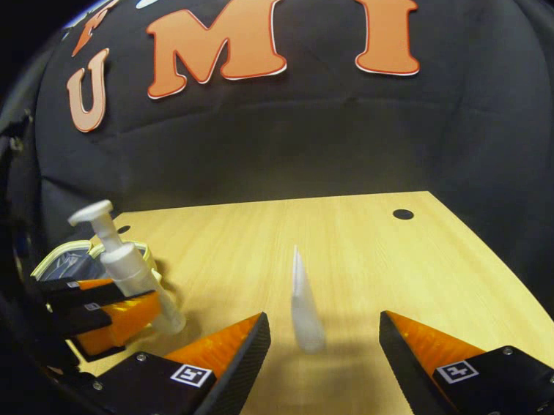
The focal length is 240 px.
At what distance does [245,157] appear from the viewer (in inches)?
23.33

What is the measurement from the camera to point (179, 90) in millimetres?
488

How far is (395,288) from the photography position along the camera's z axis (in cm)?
30.9

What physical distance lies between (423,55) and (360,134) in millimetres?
309

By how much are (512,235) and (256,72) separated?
2.930ft

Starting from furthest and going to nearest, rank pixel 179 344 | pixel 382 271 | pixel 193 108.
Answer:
pixel 193 108 → pixel 382 271 → pixel 179 344

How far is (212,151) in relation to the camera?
58.8 centimetres

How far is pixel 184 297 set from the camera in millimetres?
361

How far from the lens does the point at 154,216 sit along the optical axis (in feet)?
2.262

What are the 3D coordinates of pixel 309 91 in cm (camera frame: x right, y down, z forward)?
(6.4, -30.7, 47.9)

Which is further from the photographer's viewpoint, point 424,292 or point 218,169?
point 218,169

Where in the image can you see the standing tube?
(303, 304)

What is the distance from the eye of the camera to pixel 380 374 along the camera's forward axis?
0.184 metres

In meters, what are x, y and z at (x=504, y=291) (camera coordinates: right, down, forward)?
(0.355, 0.155, 0.215)

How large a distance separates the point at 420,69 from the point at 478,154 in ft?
1.045

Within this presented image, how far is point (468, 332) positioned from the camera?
0.187 m

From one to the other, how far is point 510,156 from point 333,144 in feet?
1.710

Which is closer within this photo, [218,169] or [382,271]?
[382,271]
